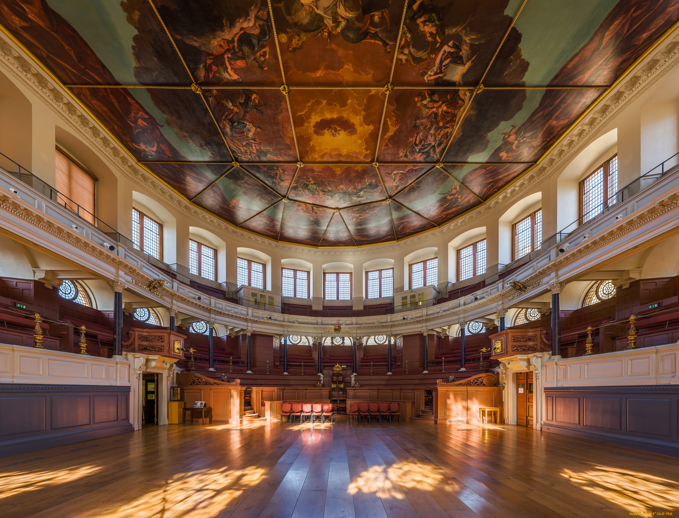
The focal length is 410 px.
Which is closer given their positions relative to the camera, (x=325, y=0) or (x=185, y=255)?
(x=325, y=0)

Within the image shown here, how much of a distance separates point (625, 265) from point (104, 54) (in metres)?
16.9

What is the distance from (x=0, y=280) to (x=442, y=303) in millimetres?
19133

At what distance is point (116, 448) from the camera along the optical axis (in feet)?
30.5

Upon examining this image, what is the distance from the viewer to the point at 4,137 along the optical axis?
11578 millimetres

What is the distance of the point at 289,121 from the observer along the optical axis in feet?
48.8

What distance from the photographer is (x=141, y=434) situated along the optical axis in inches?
478

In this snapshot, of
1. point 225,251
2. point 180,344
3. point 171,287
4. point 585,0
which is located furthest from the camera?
point 225,251

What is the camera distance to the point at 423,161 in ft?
57.4

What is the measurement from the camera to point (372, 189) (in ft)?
66.0

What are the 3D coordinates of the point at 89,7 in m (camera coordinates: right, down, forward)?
(-6.29, -6.34, 10.29)

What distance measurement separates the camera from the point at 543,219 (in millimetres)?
16906

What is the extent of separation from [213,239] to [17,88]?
12.7 m

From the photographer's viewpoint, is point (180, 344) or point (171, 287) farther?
point (171, 287)

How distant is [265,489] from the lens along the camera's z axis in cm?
546

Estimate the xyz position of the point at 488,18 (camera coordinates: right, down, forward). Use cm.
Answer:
(391, -631, 1072)

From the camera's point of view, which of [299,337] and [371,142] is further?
[299,337]

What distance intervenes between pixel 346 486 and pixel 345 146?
13.3 meters

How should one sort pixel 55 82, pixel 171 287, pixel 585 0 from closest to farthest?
pixel 585 0
pixel 55 82
pixel 171 287

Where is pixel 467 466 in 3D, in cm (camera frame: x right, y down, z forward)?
(220, 355, 700)

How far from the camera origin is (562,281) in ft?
46.9

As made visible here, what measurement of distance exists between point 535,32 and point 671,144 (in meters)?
5.13

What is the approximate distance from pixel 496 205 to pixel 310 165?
9.58 metres
